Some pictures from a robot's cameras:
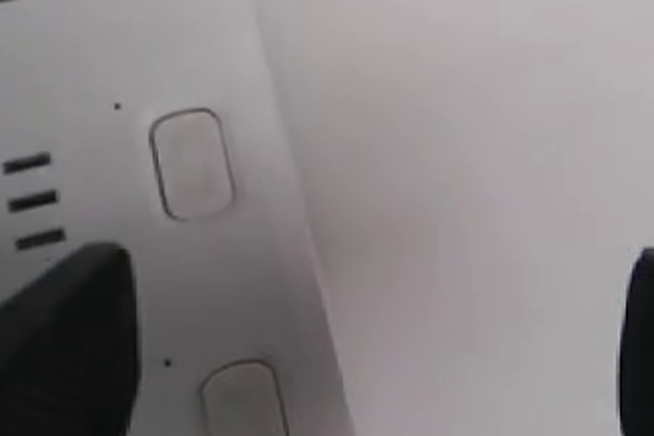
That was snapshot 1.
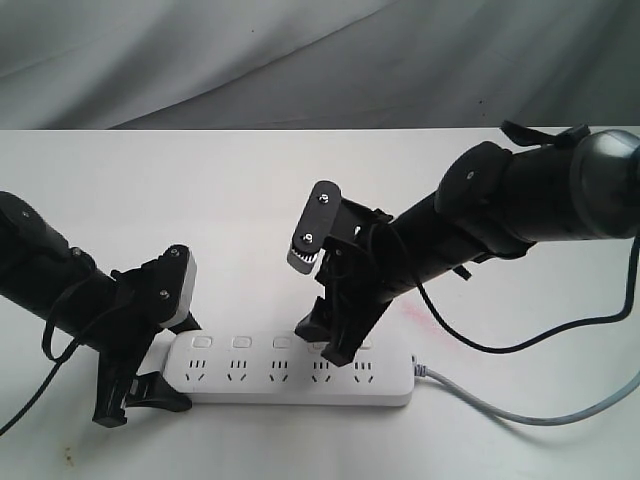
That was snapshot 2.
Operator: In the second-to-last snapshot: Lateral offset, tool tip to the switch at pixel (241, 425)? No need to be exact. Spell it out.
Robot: Two centimetres to the left
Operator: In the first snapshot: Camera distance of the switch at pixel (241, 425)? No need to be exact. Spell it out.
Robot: Fifteen centimetres
